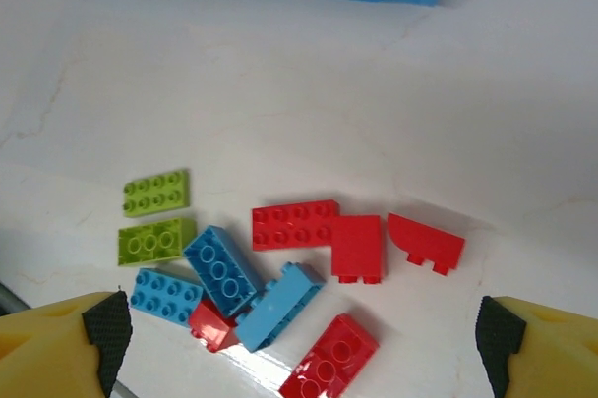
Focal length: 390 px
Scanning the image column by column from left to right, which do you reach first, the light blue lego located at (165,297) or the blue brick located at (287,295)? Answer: The light blue lego.
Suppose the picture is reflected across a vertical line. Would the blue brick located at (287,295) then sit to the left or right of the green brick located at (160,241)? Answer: Left.
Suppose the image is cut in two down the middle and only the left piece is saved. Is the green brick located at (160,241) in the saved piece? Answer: Yes.
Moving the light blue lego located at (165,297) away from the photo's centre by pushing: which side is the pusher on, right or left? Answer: Right.
